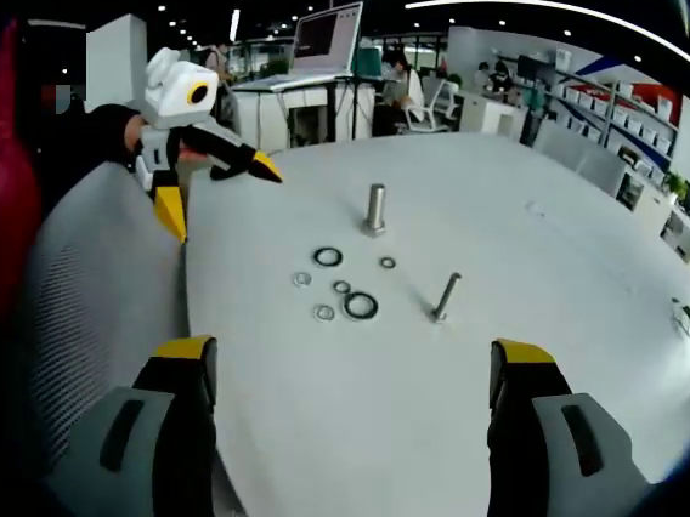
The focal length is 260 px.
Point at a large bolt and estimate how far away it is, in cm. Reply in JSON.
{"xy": [374, 226], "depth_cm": 32.4}
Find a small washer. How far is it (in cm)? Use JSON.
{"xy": [321, 259], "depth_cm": 29.8}
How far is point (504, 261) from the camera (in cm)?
29.7
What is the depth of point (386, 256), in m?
0.304
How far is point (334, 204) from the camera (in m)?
0.399
